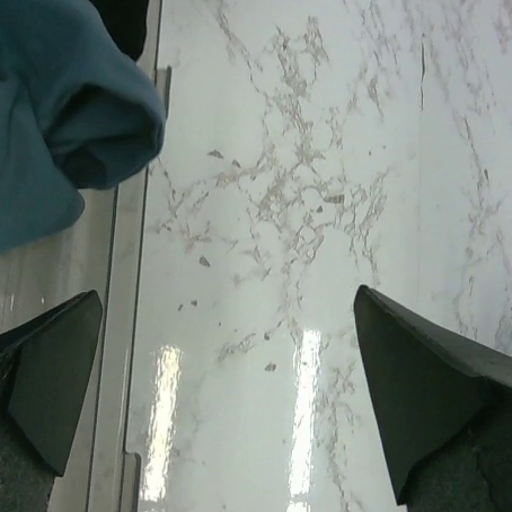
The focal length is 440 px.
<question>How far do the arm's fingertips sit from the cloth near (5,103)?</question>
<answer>0.153 meters.</answer>
